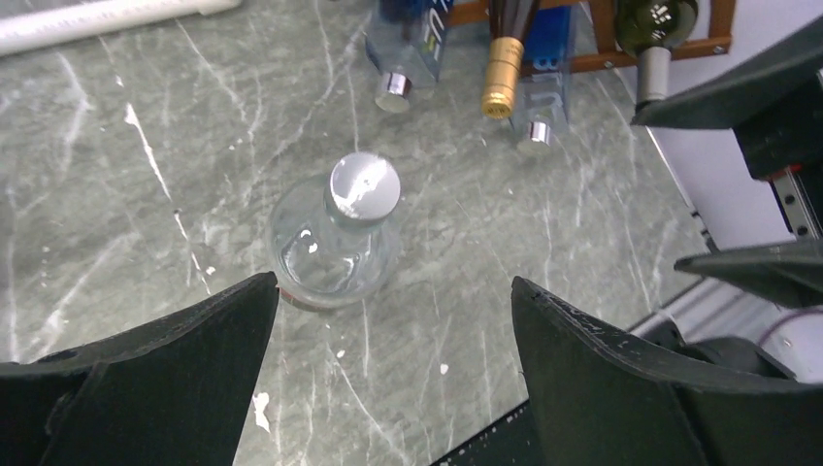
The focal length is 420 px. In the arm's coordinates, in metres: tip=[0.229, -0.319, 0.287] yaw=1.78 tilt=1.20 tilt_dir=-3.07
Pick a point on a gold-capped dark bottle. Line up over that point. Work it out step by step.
Gold-capped dark bottle: pixel (504, 87)
Spot straight below the gripper: (307, 330)
Gap right in the picture ≈ 0.126 m
Gap up in the picture ≈ 0.188 m
Picture right, in the arm's axes = (cos(yaw), sin(yaw)) = (cos(1.78), sin(1.78)) = (-0.208, 0.978)
Picture up, in the arm's axes = (-sin(yaw), cos(yaw)) = (-0.978, -0.208)
Move = gap right × picture right + gap up × picture up = 0.126 × (-0.208, 0.978) + 0.188 × (-0.978, -0.208) = (-0.210, 0.084) m
Target = tip + move = (0.229, -0.319) + (-0.210, 0.084) = (0.019, -0.235) m
Length of the move = √((-0.210)² + 0.084²) = 0.226 m
Lined up already (within 0.02 m)? 0.226 ≥ 0.02, so no
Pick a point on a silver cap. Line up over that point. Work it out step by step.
Silver cap: pixel (395, 84)
Spot straight below the gripper: (307, 330)
Gap right in the picture ≈ 0.052 m
Gap up in the picture ≈ 0.218 m
Picture right, in the arm's axes = (cos(yaw), sin(yaw)) = (cos(1.78), sin(1.78)) = (-0.208, 0.978)
Picture up, in the arm's axes = (-sin(yaw), cos(yaw)) = (-0.978, -0.208)
Move = gap right × picture right + gap up × picture up = 0.052 × (-0.208, 0.978) + 0.218 × (-0.978, -0.208) = (-0.224, 0.006) m
Target = tip + move = (0.229, -0.319) + (-0.224, 0.006) = (0.005, -0.313) m
Length of the move = √((-0.224)² + 0.006²) = 0.224 m
Lined up already (within 0.02 m)? 0.224 ≥ 0.02, so no
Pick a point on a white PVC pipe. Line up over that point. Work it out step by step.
White PVC pipe: pixel (55, 26)
Spot straight below the gripper: (307, 330)
Gap right in the picture ≈ -0.240 m
Gap up in the picture ≈ 0.252 m
Picture right, in the arm's axes = (cos(yaw), sin(yaw)) = (cos(1.78), sin(1.78)) = (-0.208, 0.978)
Picture up, in the arm's axes = (-sin(yaw), cos(yaw)) = (-0.978, -0.208)
Move = gap right × picture right + gap up × picture up = -0.240 × (-0.208, 0.978) + 0.252 × (-0.978, -0.208) = (-0.197, -0.287) m
Target = tip + move = (0.229, -0.319) + (-0.197, -0.287) = (0.032, -0.606) m
Length of the move = √((-0.197)² + (-0.287)²) = 0.348 m
Lined up already (within 0.02 m)? 0.348 ≥ 0.02, so no
